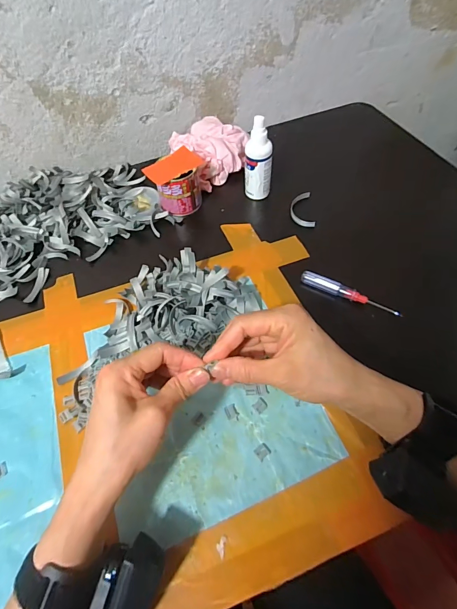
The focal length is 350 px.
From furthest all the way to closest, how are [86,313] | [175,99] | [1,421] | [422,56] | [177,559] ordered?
[422,56] → [175,99] → [86,313] → [1,421] → [177,559]

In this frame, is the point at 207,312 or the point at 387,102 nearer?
the point at 207,312

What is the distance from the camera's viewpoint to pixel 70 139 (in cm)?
53.6

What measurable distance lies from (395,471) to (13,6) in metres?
0.628

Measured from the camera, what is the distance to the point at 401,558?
81.6 centimetres

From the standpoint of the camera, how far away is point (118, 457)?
26.0cm

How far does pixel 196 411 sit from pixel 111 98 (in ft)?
1.548

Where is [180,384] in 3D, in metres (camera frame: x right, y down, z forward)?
(-0.042, 0.064, 0.303)

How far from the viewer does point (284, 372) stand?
11.56 inches

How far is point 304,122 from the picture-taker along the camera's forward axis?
0.634 metres

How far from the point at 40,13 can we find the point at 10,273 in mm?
342

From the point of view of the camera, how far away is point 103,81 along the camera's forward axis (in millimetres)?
485

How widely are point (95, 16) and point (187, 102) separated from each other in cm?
18.2

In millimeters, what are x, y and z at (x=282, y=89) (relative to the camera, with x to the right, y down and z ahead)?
(96, -393, 604)

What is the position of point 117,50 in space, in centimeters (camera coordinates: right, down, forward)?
(-16.0, -36.6, 46.0)

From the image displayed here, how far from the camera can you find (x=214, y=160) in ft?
1.792

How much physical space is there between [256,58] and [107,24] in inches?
9.41

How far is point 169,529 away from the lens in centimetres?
33.4

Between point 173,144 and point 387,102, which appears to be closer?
point 173,144

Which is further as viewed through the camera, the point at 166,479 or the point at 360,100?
the point at 360,100

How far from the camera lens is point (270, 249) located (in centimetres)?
50.0

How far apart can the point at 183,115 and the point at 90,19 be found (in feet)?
0.642

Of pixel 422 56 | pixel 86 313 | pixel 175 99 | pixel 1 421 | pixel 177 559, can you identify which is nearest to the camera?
pixel 177 559
